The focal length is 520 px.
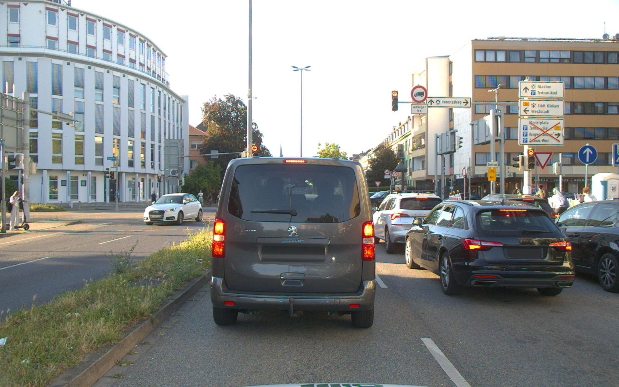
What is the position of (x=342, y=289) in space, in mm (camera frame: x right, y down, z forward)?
(298, 998, 5507)

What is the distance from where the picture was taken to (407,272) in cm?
1028

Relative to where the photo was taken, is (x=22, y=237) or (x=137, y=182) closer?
(x=22, y=237)

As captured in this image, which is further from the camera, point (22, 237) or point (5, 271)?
point (22, 237)

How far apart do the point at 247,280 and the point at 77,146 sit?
6460 centimetres

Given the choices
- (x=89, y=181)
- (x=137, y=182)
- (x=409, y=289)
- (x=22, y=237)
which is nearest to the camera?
(x=409, y=289)

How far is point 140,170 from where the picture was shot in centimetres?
6689

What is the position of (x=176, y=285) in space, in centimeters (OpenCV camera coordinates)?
(-199, 131, 751)

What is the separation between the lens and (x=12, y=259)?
1290 centimetres

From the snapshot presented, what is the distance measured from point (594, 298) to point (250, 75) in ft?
53.0

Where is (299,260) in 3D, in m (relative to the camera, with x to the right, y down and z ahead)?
(-0.15, 0.70, 5.48)

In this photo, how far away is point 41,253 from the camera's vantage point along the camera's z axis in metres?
13.9

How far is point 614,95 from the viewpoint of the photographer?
200 feet

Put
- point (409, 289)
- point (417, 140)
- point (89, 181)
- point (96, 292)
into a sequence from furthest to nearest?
point (417, 140) → point (89, 181) → point (409, 289) → point (96, 292)

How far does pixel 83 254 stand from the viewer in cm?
1305

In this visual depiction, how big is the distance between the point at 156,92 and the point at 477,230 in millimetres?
69582

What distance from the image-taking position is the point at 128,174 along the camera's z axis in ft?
219

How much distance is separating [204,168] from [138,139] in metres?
13.4

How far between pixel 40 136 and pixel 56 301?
55776mm

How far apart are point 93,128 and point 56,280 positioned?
55965 millimetres

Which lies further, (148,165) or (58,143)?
(148,165)

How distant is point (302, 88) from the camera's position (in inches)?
2217

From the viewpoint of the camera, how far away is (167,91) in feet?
247
